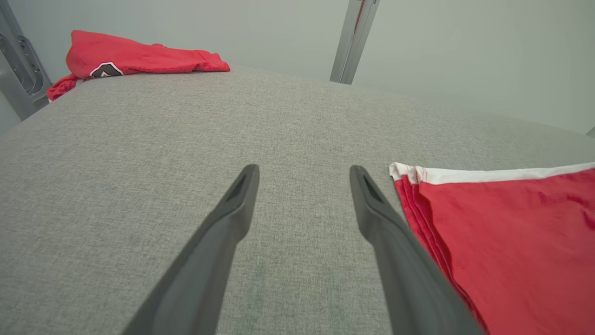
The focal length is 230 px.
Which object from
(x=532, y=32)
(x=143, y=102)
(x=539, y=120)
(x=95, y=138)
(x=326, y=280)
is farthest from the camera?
(x=539, y=120)

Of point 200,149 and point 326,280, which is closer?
point 326,280

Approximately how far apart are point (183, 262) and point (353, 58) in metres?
0.718

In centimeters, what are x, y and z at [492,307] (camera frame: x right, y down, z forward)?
(13.0, 9.9, 14.3)

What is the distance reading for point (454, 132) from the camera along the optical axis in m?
0.322

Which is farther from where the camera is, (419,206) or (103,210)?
(419,206)

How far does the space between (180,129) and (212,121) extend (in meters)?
0.034

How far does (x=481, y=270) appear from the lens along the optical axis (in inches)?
6.17

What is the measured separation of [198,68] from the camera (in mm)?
345

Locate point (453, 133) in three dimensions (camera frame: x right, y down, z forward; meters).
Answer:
(0.223, -0.036, 0.317)

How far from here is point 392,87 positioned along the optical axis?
2.354 feet

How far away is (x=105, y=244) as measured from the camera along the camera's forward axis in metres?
0.149

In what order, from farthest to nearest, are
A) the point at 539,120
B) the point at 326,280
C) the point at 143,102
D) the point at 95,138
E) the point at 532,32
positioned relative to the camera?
the point at 539,120, the point at 532,32, the point at 143,102, the point at 95,138, the point at 326,280

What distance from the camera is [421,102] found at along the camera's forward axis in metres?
0.399

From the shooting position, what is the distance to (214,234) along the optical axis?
0.070 metres

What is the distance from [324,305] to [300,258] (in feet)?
0.107

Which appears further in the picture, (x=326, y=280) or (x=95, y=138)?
(x=95, y=138)

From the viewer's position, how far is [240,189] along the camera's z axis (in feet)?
0.297

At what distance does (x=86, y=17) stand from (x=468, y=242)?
38.75 inches

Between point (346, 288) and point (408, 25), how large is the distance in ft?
2.258

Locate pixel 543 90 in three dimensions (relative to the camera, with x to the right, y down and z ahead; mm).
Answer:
(794, -222, 690)

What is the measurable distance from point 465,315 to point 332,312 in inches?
4.47

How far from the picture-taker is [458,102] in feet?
2.405
